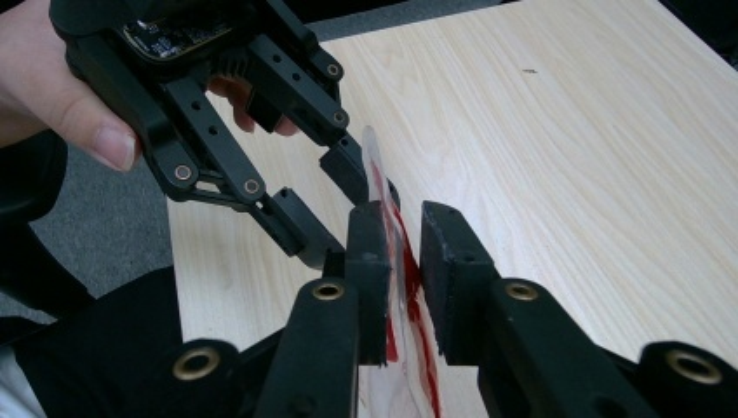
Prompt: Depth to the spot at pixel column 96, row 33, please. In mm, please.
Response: About 118mm from the camera.

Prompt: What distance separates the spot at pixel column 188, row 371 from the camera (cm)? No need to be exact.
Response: That's 6cm.

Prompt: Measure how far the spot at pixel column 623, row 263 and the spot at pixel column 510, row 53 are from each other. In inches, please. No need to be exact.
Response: Looks like 10in.

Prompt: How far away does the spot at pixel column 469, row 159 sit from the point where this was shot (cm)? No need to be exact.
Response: Close to 35cm.

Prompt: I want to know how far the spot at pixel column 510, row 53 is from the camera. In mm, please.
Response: 410mm from the camera.

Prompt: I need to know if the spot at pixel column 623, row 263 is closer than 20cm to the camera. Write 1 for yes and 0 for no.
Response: 0

